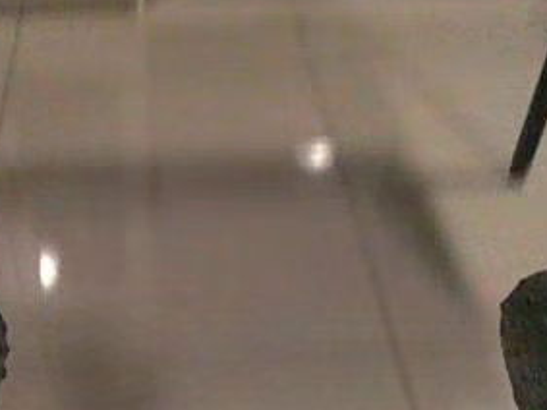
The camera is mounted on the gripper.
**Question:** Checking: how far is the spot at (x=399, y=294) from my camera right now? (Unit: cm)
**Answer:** 106 centimetres.

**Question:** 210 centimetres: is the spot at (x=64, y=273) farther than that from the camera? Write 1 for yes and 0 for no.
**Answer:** 0

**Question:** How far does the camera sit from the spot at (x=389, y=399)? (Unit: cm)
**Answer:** 94 centimetres.

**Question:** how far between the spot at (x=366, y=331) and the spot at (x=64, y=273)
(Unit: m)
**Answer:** 0.41 metres.

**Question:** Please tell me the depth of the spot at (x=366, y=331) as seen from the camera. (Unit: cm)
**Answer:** 101 centimetres.

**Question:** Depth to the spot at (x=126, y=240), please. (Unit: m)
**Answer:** 1.10 metres.

